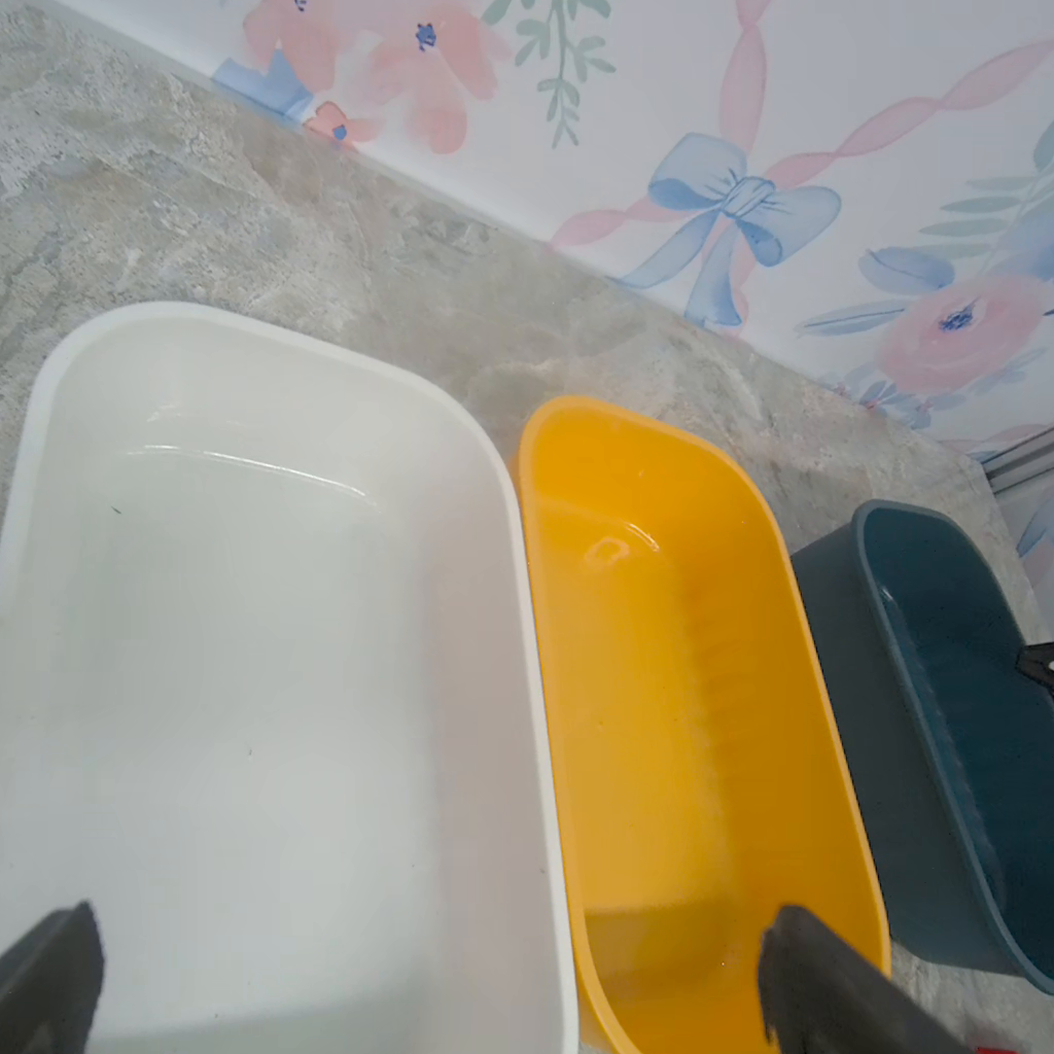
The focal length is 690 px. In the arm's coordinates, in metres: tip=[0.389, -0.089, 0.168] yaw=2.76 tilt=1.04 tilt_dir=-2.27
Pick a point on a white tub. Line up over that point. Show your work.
White tub: at (257, 664)
Where the gripper would land: (188, 950)
Offset right in the picture ~ 0.012 m
Offset up in the picture ~ 0.087 m
Picture right, in the arm's axes = (cos(yaw), sin(yaw)) = (cos(2.76), sin(2.76)) = (-0.928, 0.372)
Picture up, in the arm's axes = (-sin(yaw), cos(yaw)) = (-0.372, -0.928)
Move = offset right * picture right + offset up * picture up = 0.012 * (-0.928, 0.372) + 0.087 * (-0.372, -0.928) = (-0.043, -0.076) m
Goal = tip + move = (0.389, -0.089) + (-0.043, -0.076) = (0.346, -0.165) m
Distance to move = sqrt((-0.043)**2 + (-0.076)**2) = 0.087 m
Lined up already (within 0.02 m)? 0.087 >= 0.02, so no
